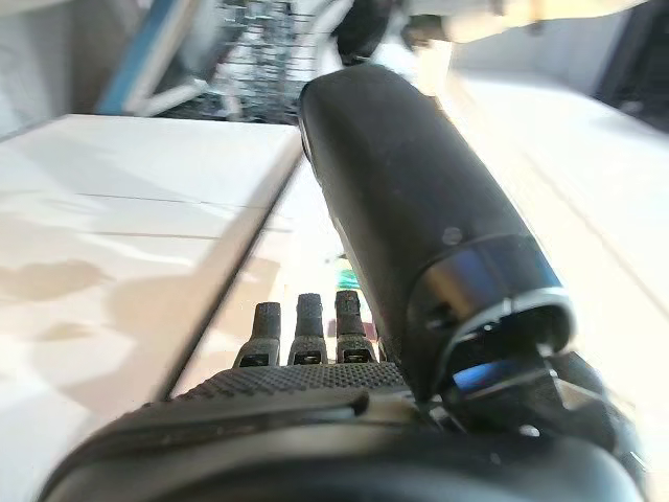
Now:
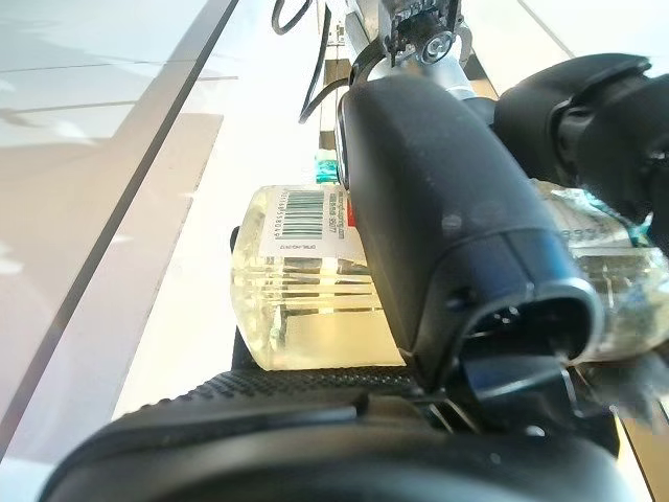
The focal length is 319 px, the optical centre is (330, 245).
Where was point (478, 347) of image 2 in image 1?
on the gripper
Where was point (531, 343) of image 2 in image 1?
on the gripper
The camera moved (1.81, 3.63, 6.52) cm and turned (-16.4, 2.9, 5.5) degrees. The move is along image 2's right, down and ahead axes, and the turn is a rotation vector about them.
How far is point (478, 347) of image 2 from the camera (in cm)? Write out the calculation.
Match in image 1: it moves with the camera, so can't triangulate
Estimated depth ≈ 5.3 cm
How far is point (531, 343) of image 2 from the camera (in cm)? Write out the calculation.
Match in image 1: it moves with the camera, so can't triangulate
Estimated depth ≈ 5.2 cm
